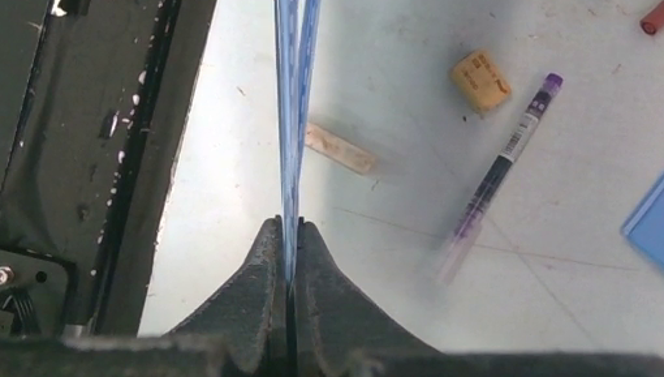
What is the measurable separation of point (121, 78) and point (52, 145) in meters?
0.054

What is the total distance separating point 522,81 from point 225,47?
177 millimetres

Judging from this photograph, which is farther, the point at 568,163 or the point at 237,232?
the point at 568,163

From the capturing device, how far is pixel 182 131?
318 millimetres

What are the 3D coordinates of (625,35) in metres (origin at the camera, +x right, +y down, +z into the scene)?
(0.178, -0.093, 0.348)

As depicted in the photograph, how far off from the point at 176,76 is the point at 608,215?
10.71 inches

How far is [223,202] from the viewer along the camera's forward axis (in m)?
0.321

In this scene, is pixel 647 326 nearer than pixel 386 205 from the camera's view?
No

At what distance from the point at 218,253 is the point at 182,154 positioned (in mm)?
60

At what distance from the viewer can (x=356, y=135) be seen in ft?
1.082

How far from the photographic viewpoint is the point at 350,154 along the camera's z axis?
31.0cm

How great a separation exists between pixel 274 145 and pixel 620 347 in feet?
0.804

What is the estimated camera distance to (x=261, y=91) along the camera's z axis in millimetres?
321

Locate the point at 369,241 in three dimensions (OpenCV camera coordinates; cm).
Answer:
(2.1, 3.1, 33.3)

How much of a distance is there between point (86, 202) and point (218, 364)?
0.303 metres

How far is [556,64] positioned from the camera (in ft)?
1.126

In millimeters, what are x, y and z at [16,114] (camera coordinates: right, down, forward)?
(-175, -41, 298)

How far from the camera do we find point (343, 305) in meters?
0.091

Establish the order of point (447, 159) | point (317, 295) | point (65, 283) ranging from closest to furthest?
point (317, 295), point (65, 283), point (447, 159)

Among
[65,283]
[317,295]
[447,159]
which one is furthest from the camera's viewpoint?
[447,159]

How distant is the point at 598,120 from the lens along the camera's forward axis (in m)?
0.348

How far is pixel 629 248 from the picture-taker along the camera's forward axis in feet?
1.164
